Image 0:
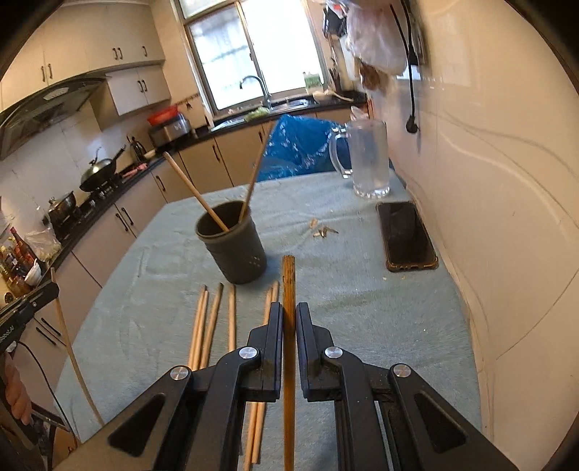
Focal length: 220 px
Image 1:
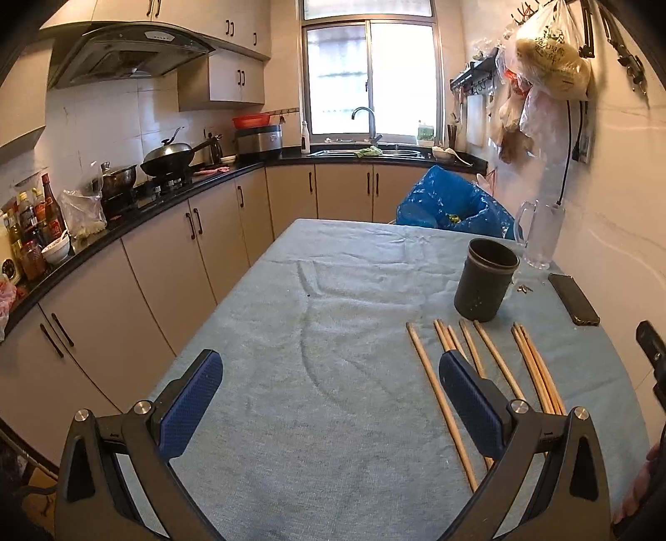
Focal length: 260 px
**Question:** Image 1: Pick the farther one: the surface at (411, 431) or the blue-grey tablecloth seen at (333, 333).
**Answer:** The blue-grey tablecloth seen at (333, 333)

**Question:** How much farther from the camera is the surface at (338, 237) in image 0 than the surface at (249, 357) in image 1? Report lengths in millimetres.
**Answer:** 68 millimetres

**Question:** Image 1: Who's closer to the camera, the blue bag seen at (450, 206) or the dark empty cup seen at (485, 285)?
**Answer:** The dark empty cup

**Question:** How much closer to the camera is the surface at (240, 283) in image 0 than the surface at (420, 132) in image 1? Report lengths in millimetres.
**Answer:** 1354 millimetres

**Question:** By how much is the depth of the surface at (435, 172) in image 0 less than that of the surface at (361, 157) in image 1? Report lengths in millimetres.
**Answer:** 963 millimetres

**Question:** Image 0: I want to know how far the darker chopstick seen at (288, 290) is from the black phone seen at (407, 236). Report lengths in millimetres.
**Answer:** ~270 millimetres

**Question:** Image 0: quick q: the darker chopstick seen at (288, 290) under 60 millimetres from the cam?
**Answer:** No

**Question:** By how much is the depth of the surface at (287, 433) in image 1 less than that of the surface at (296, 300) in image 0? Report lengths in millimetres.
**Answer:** 76 millimetres

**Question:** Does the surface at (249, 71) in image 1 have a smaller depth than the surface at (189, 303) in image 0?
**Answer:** No

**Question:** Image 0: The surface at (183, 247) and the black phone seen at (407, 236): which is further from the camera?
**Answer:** The surface at (183, 247)

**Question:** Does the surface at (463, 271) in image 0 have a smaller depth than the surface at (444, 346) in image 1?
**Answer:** No

